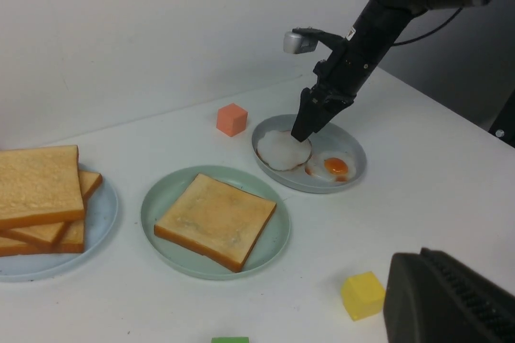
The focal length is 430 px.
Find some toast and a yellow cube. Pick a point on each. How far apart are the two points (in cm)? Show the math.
Toast: at (213, 222), depth ≈ 54.4 cm
Yellow cube: at (362, 291), depth ≈ 47.8 cm
Gap in the image plane ≈ 18.4 cm
Depth gap = 54.4 − 47.8 = 6.6 cm
Straight-line distance = √(gap in the image plane² + depth gap²) = √(18.4² + 6.6²) = 19.5 cm
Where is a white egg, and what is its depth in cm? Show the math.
Pixel: (283, 153)
Opposite edges: (256, 150), (311, 150)
Size in pixels = 311 − 256 = 55 px
Physical size ≈ 9.0 cm
Depth = focal length × physical size ÷ size in pixels = 430 × 9.0 ÷ 55 = 70.4 cm
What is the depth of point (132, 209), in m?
0.563
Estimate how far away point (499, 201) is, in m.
0.696
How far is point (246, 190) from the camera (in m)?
0.623
